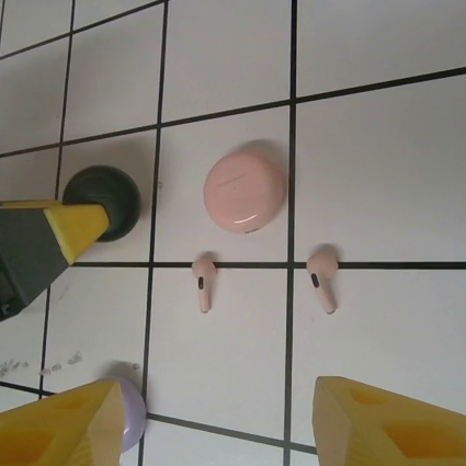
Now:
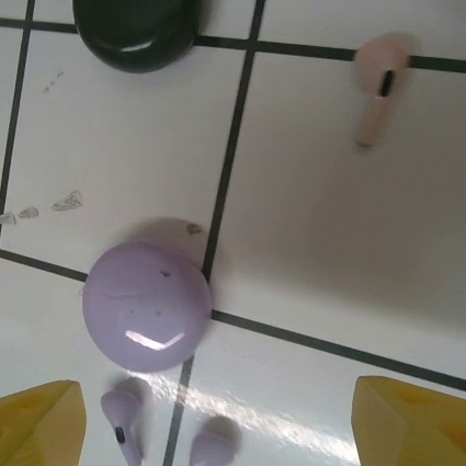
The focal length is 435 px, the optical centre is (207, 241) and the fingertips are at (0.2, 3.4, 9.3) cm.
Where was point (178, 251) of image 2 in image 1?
[124, 381]
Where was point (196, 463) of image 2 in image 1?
out of view
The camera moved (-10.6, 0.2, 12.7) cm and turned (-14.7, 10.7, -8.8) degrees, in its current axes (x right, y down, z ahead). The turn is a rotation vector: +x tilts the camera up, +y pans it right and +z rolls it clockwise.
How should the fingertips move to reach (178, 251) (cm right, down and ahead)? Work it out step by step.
In image 1: (124, 381)
Lens distortion: small
With the camera's turn undone = (124, 381) rotated by (14.7, -10.7, 8.8) degrees = (29, 249)
Shift in x = 29 - 178 = -149 px
Pixels from centre = 29 - 207 = -178 px
Depth = (focal length × move right - pixels from centre × move ahead) / shift = (435 × (-10.6) - (-178) × 12.7) / (-149) = (-4611 - (-2260.6)) / (-149) = -2350.4 / (-149) = 15.8 cm
Right of the camera = (x - centre x) × depth / focal length = (178 - 207) × 15.8 / 435 = -1.1 cm
Down from the camera = (y - centre y) × depth / focal length = (251 - 241) × 15.8 / 435 = 0.4 cm
Offset = (right, down, depth) - fingertips = (-1.1, 0.4, 15.8) - (0.2, 3.4, 9.3) = (-1.3, -3.0, 6.5) cm
Between the fingers? no
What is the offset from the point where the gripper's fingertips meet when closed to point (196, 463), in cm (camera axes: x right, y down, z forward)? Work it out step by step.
In image 1: out of view, so can't triangulate
Depth by eye ≈ 16.1 cm
Right of the camera = (x - centre x) × depth / focal length = (196 - 207) × 16.1 / 435 = -0.4 cm
Down from the camera = (y - centre y) × depth / focal length = (463 - 241) × 16.1 / 435 = 8.2 cm
Offset = (right, down, depth) - fingertips = (-0.4, 8.2, 16.1) - (0.2, 3.4, 9.3) = (-0.6, 4.8, 6.8) cm
Between the fingers? no
